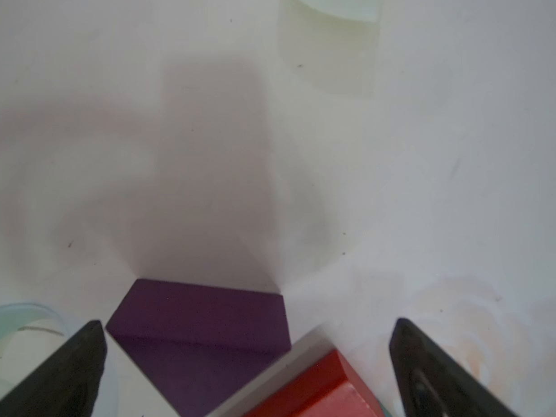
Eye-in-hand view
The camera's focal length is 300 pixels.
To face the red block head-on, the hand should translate 2.9 centimetres to the right and 4.5 centimetres down.
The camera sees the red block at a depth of 11.9 centimetres.
